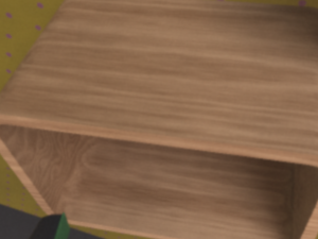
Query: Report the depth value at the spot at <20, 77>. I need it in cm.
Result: 12.6 centimetres
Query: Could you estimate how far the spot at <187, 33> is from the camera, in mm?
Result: 132 millimetres
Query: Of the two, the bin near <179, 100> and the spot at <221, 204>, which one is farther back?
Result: the spot at <221, 204>
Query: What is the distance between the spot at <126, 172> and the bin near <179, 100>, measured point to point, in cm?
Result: 8.2 centimetres
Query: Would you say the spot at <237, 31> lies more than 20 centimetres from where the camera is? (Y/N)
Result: N
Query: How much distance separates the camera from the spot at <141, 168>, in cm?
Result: 18.5 centimetres
